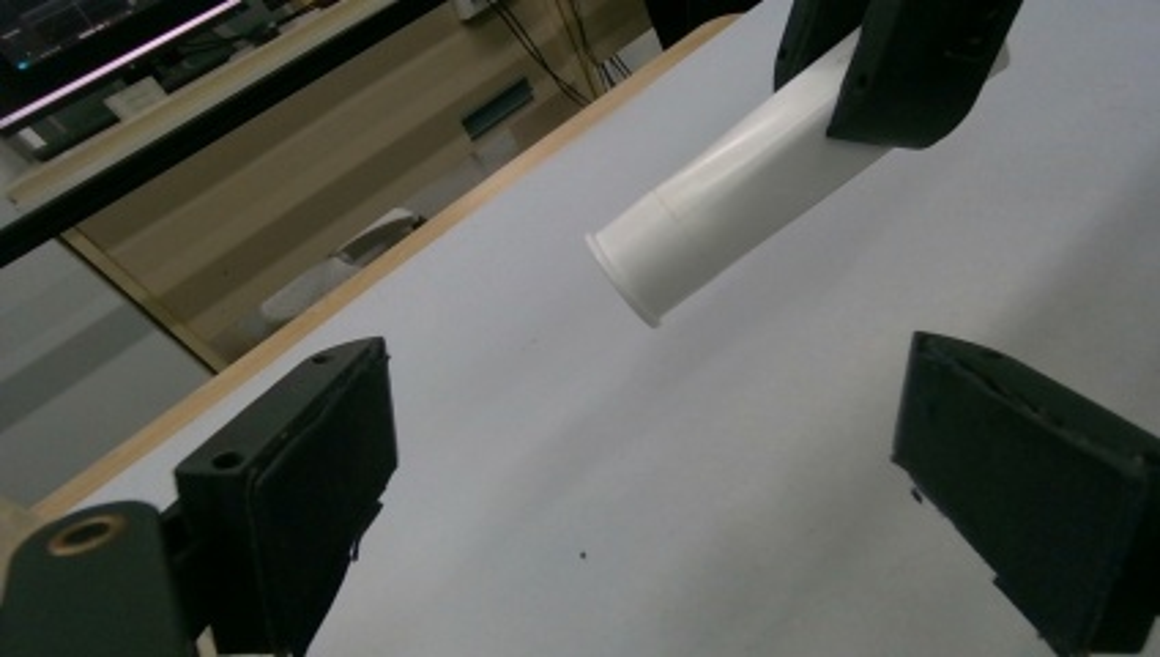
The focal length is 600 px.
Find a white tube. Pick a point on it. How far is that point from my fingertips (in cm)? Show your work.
Where the fingertips would meet: at (631, 368), depth ≈ 11.4 cm
White tube: at (775, 168), depth ≈ 12.0 cm
Forward = object depth − fingertip depth = 12.0 − 11.4 = 0.6 cm
Right of the fingertips ≈ 3.0 cm
Down from the fingertips ≈ -4.0 cm
Straight-line distance = √(forward² + right² + down²) = √(0.6² + 3.0² + (-4.0)²) = 5.0 cm
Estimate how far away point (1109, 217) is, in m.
0.206
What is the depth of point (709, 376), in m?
0.228
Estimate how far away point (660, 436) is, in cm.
21.6
